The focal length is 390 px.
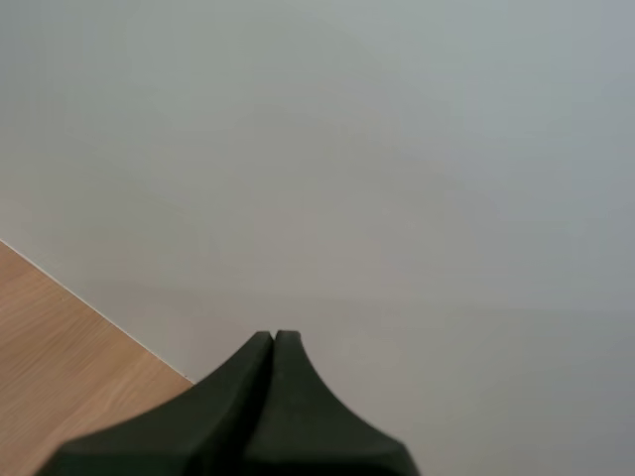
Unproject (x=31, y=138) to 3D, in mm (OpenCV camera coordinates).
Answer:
(-306, -110, 403)

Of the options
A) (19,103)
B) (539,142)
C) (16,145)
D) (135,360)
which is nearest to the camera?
(539,142)

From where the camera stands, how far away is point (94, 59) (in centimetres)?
31.9

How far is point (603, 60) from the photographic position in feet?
0.650

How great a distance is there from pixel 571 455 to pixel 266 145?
1.185ft

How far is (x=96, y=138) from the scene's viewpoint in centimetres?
36.3

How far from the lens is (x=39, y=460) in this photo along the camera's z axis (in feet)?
1.252

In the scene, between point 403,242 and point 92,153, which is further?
point 92,153

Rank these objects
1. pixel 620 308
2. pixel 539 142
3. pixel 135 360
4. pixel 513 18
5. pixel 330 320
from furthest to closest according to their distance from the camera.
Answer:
pixel 135 360 → pixel 330 320 → pixel 620 308 → pixel 539 142 → pixel 513 18

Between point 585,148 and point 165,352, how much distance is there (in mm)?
492

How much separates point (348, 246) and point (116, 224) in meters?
0.266

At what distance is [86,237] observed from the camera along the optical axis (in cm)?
45.0

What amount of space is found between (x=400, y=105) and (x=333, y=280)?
0.506ft

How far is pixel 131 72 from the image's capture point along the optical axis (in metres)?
0.311

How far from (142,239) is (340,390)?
26.3 cm

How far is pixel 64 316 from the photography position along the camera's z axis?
0.498 meters

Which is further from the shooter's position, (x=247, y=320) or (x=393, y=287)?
(x=247, y=320)

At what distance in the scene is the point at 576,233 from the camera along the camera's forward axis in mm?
241

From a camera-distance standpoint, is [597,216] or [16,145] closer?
[597,216]

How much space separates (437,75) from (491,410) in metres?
0.279

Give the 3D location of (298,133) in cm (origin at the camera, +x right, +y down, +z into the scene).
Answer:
(-1.6, -7.9, 28.1)

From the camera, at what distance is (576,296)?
0.851 feet

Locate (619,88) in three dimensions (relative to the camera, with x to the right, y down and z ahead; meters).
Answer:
(0.158, -0.081, 0.201)
